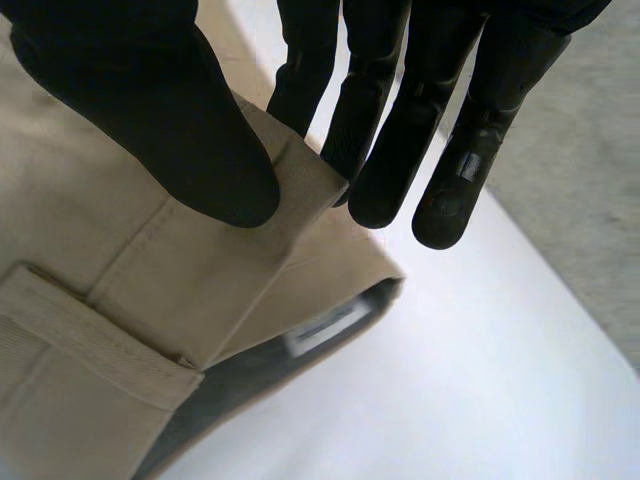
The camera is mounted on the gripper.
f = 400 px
Depth of the point at (509, 189) from the viewer in centimetres?
62.4 cm
Which one is closer to the lens, the point at (632, 143) or the point at (229, 446), in this image?
The point at (229, 446)
Let me know the depth of the point at (596, 228). [centimetres]
56.9 cm
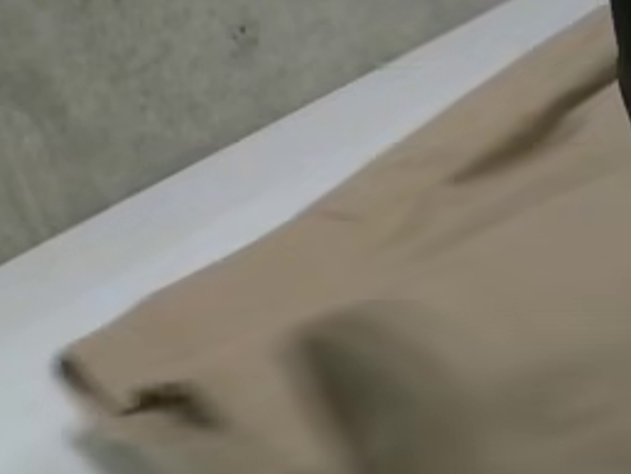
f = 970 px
Depth of the point at (55, 207) from the viewer in centimetres?
69.0 cm
Which one is closer to the lens, the point at (472, 45) or the point at (308, 158), in this image?
The point at (308, 158)
Let me know the depth of the point at (47, 11). [centimetres]
67.4 cm
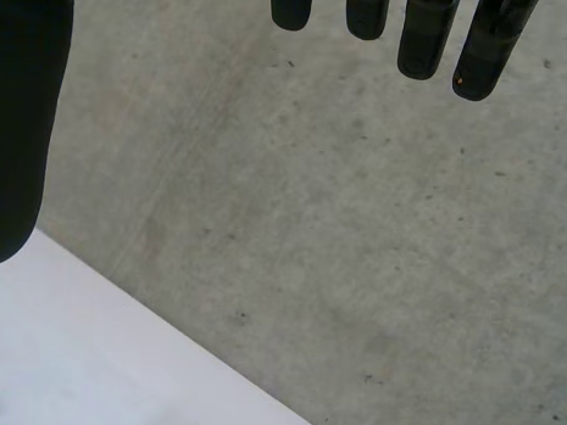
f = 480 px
Depth of the point at (237, 249) from the viewer in centimetres?
71.3 cm
Which one is closer to the lens, the point at (138, 424) or the point at (229, 252), in this image?
The point at (138, 424)
Let me know the depth of the point at (517, 172). [centimetres]
64.0 cm
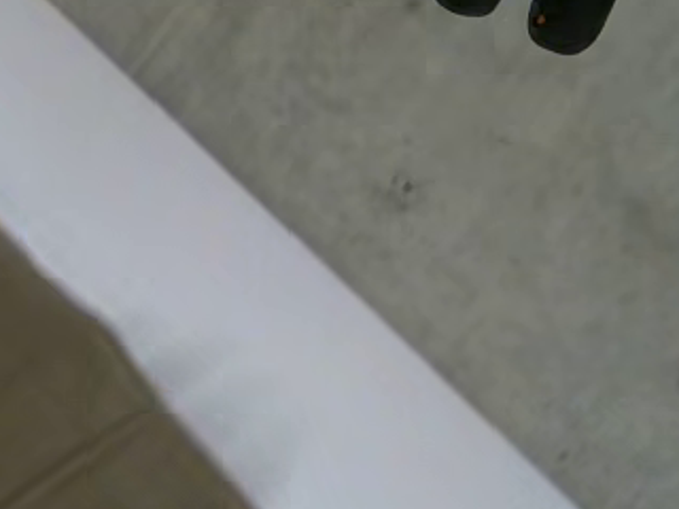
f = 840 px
Depth of the point at (168, 187) from the viewer in centimetres?
50.9 cm
Let me know the depth of the point at (446, 387). [centimetres]
55.7 cm
